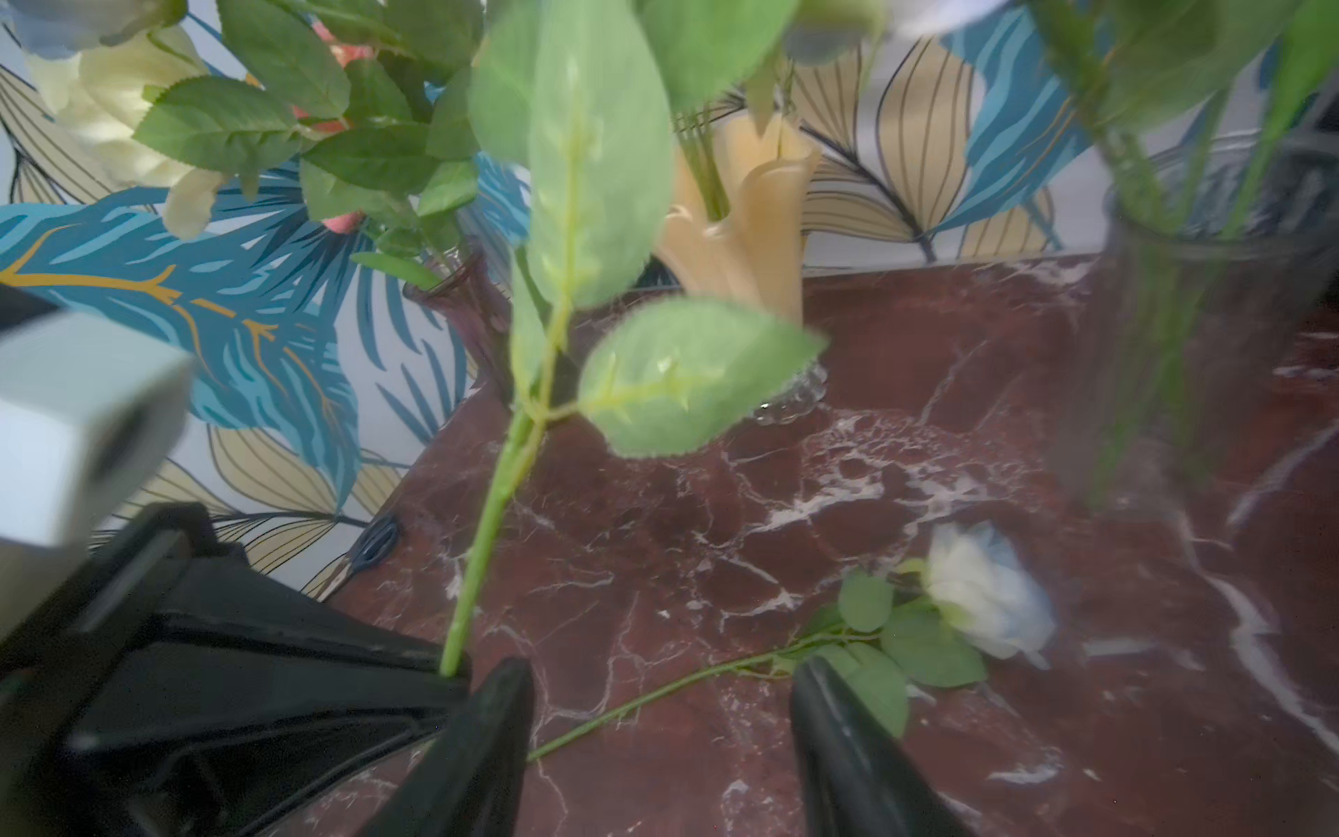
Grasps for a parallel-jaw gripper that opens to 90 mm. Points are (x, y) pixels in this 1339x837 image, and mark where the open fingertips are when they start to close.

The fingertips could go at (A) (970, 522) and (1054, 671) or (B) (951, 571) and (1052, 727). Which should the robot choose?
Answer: A

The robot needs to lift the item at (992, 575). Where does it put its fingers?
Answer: [[917, 537], [1000, 674]]

